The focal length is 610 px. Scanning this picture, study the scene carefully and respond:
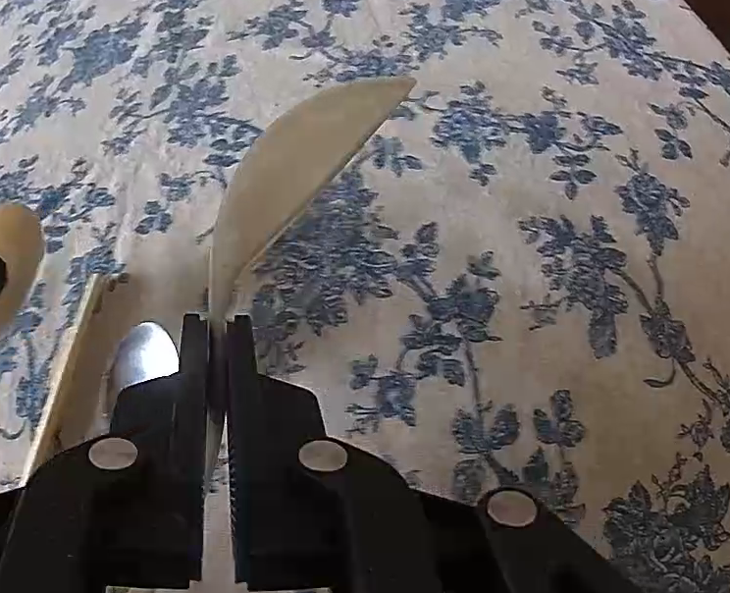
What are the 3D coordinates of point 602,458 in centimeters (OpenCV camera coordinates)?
(7.7, 5.3, 17.7)

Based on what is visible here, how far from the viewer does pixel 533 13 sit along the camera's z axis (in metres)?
0.297

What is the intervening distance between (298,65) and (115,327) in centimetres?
16.3

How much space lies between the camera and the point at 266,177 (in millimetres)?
122

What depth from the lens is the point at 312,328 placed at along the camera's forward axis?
0.212 meters

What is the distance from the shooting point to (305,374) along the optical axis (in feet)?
0.666

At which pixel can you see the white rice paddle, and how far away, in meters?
(298,163), 0.123 meters

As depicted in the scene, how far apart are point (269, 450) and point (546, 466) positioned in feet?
0.388

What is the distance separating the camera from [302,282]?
0.732 ft

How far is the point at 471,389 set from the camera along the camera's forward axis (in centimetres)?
19.5

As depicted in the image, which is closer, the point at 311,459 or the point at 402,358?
the point at 311,459

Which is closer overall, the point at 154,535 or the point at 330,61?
the point at 154,535

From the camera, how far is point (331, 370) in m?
0.203

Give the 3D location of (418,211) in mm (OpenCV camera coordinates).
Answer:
(21, -32, 235)

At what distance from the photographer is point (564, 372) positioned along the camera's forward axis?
193 millimetres

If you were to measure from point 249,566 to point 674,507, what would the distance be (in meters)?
0.150

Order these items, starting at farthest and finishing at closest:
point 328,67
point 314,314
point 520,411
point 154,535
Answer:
point 328,67
point 314,314
point 520,411
point 154,535

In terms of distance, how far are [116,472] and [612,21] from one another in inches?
12.62
